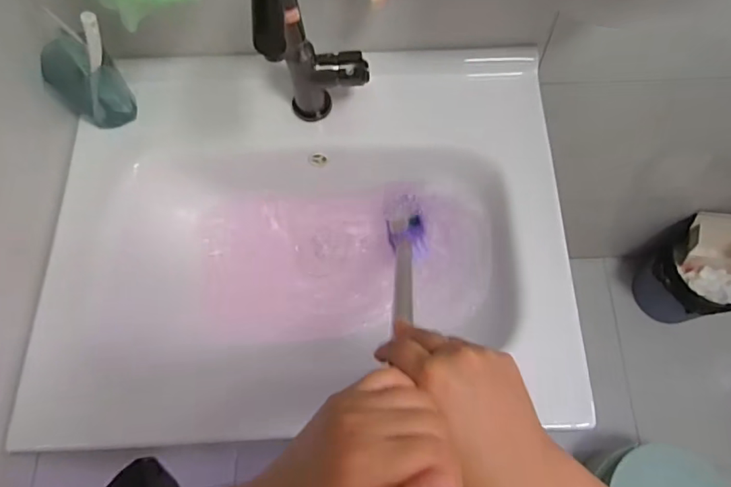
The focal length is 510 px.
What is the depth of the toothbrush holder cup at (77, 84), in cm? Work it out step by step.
Endpoints: (51, 40), (125, 124)
Real size ≈ 13.6 cm
Size in the image = √((125 − 51)² + (124 − 40)²) = 112 px
Depth = focal length × real size / size in the image = 510 × 13.6 / 112 = 61.9 cm
